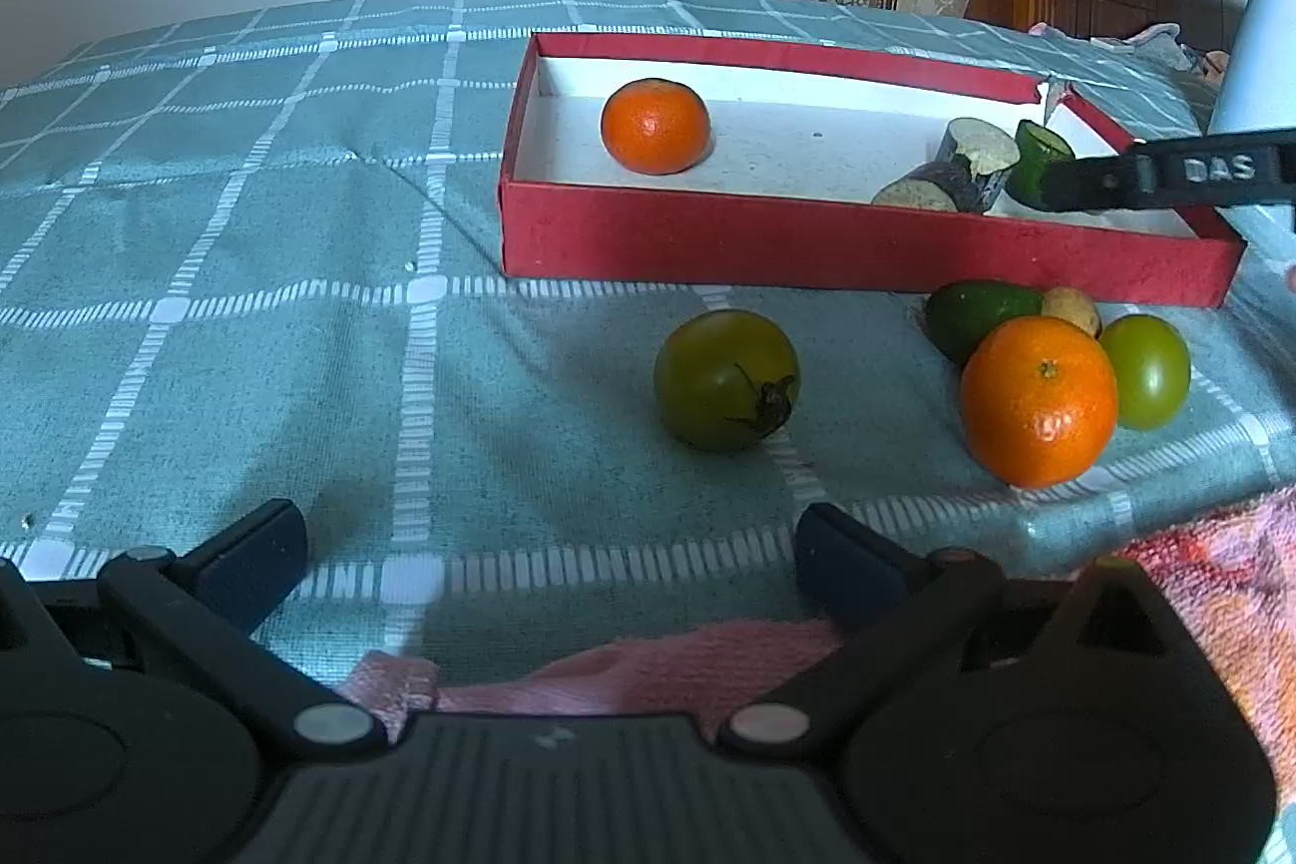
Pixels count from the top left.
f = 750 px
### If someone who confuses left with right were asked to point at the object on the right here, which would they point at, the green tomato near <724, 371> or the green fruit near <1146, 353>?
the green tomato

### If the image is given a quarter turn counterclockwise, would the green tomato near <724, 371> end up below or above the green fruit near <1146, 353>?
below

